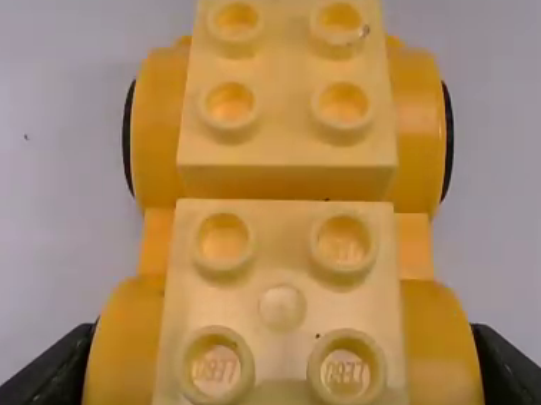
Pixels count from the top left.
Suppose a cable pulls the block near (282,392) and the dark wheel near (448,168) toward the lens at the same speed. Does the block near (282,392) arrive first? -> yes
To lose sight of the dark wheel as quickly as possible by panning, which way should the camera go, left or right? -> left
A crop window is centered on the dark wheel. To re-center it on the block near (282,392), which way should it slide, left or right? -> left
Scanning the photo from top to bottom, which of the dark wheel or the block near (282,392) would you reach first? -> the dark wheel
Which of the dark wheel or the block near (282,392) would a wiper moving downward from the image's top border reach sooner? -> the dark wheel
